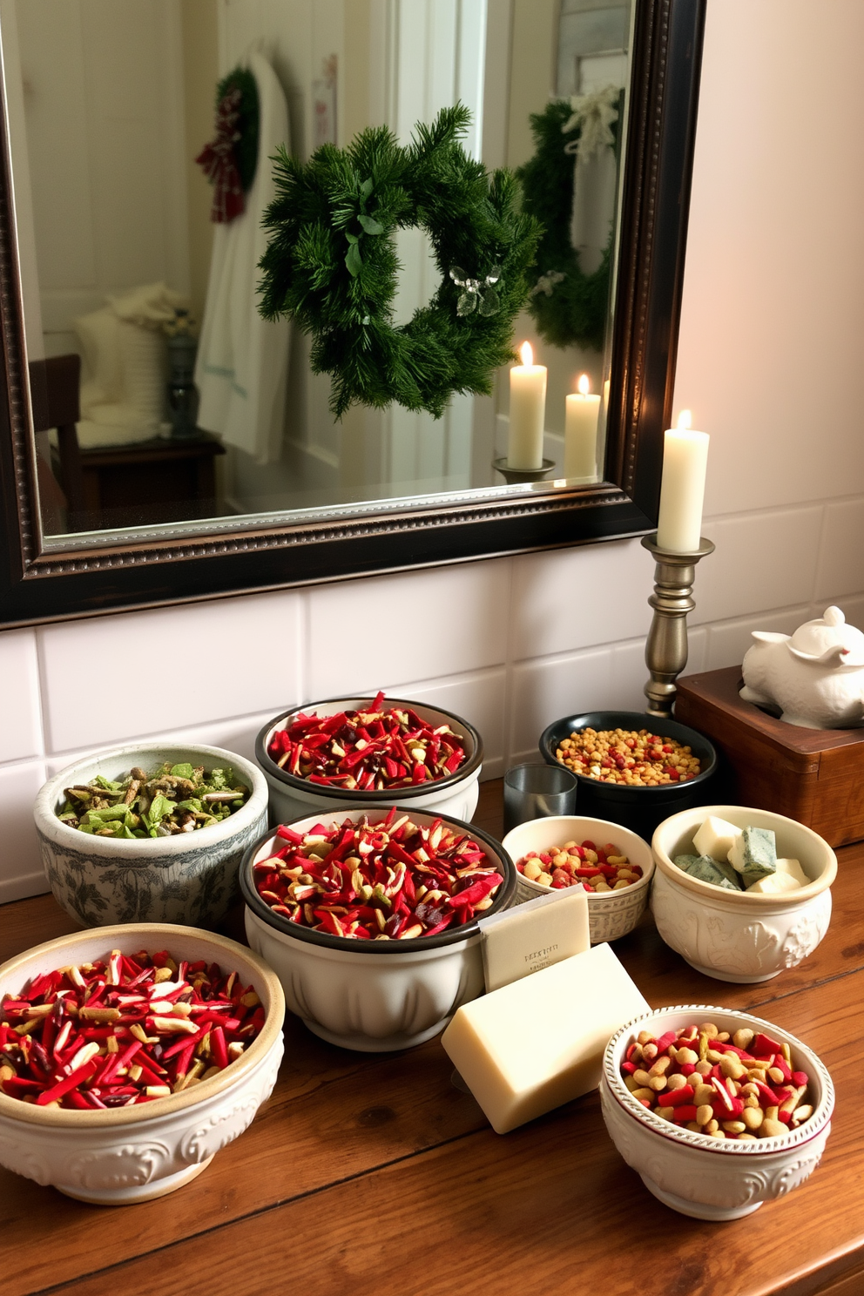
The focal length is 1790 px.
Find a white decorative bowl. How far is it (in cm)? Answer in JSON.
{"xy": [372, 968], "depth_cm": 98.0}
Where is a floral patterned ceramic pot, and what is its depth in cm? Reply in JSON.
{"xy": [148, 860], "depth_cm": 102.9}
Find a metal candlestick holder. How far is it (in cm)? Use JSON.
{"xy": [669, 622], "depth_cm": 128.3}
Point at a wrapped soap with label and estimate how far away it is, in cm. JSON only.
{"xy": [542, 1036], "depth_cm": 98.3}
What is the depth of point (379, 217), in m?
1.133
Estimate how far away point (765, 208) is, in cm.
130.2
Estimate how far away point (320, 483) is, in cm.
117.3
